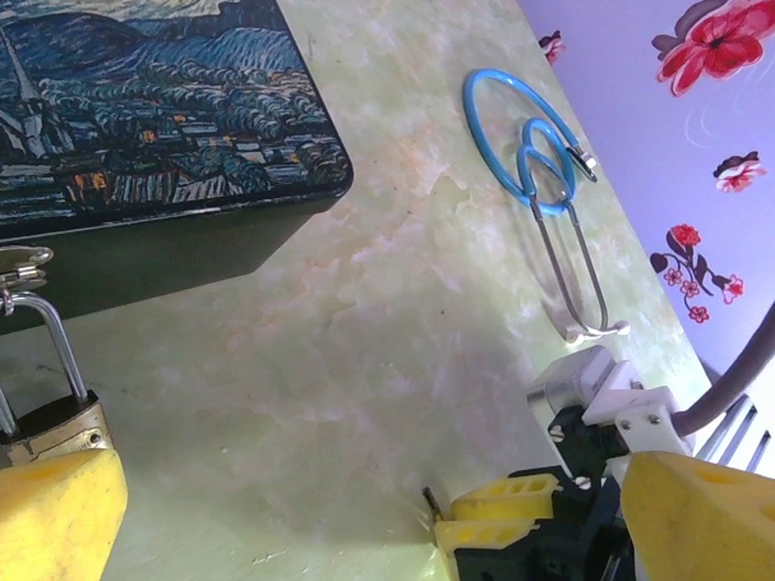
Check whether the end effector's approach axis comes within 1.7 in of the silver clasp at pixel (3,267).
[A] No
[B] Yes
A
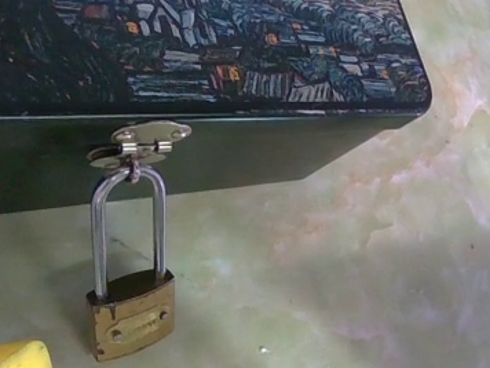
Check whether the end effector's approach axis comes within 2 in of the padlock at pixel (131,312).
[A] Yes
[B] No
B
